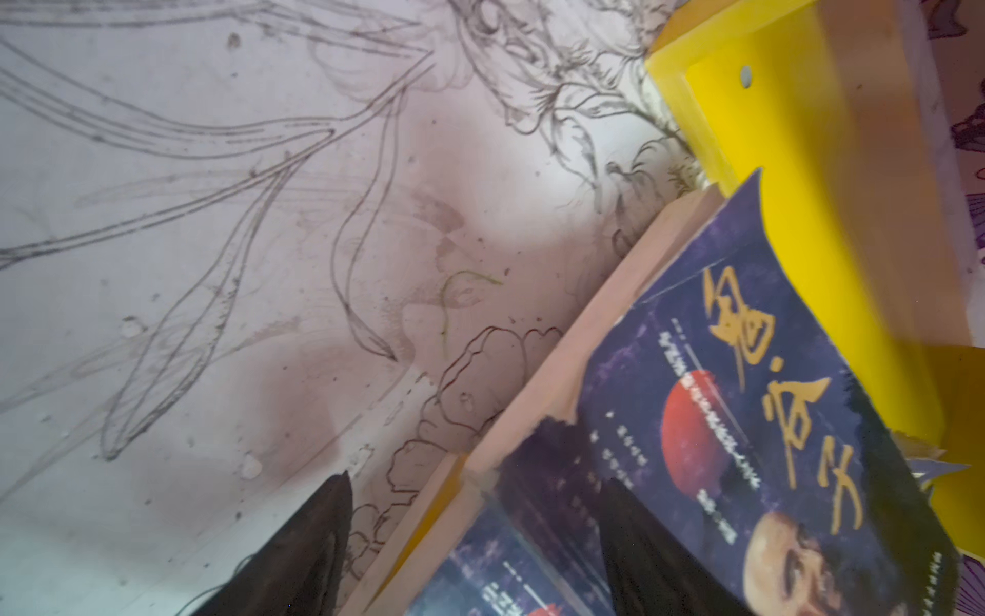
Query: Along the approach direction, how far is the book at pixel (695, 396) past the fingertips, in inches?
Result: Roughly 1.1 in ahead of the tips.
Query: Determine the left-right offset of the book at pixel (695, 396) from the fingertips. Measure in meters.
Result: Looks like 0.077 m right.
